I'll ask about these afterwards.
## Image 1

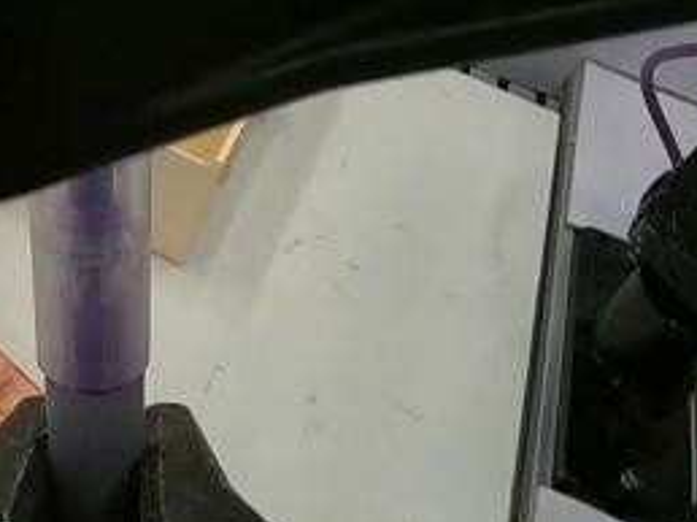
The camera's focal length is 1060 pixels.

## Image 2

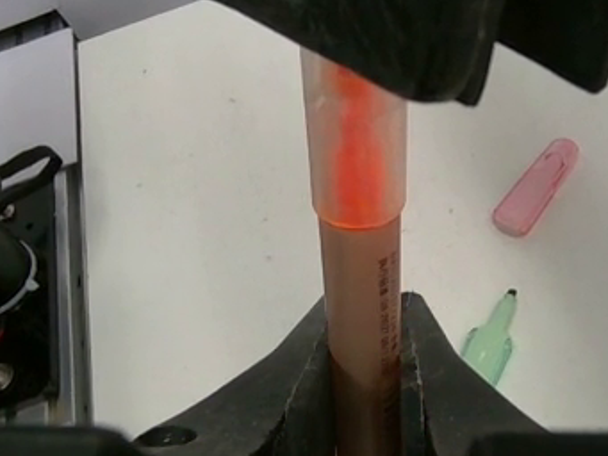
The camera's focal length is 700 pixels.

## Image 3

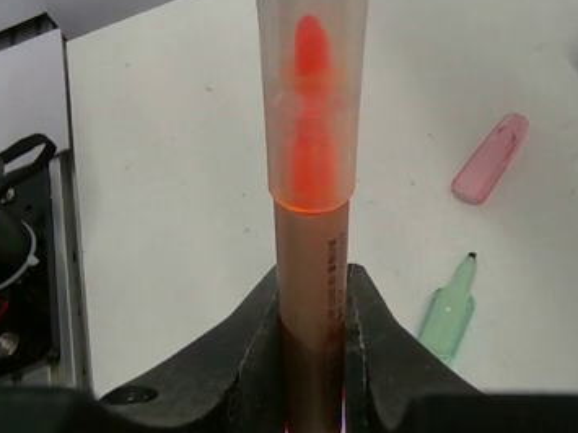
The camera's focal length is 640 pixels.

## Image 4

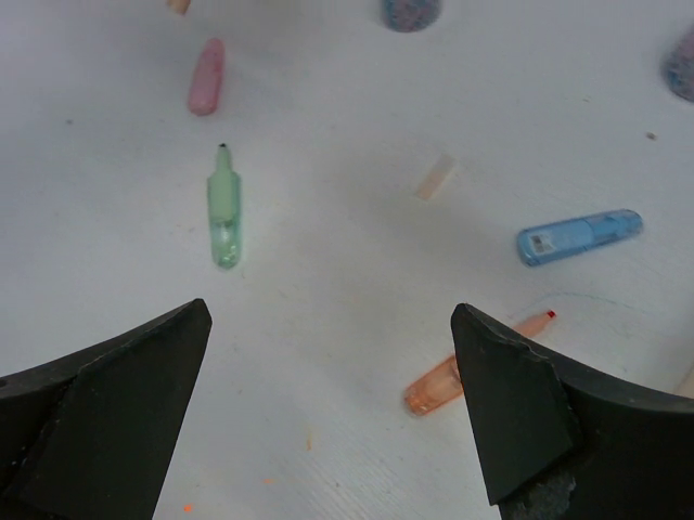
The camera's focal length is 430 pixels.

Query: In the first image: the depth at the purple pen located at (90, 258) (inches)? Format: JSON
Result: {"value_in": 4.0}
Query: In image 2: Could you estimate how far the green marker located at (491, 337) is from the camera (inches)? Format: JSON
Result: {"value_in": 16.0}
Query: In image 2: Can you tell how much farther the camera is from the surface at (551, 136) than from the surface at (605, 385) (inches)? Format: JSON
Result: {"value_in": 4.3}
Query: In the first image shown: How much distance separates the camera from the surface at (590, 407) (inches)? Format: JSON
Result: {"value_in": 22.9}
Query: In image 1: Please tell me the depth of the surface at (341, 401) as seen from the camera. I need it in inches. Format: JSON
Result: {"value_in": 20.8}
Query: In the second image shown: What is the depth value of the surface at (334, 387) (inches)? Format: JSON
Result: {"value_in": 4.3}
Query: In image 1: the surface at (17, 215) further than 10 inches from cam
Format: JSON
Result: {"value": true}
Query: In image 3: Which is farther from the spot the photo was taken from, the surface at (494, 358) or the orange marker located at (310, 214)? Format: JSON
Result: {"value": "surface at (494, 358)"}
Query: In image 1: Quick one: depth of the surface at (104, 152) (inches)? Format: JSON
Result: {"value_in": 2.7}
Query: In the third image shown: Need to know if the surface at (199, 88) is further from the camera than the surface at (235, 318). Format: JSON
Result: {"value": true}
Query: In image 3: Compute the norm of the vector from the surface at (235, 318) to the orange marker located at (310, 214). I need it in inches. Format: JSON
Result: {"value_in": 1.1}
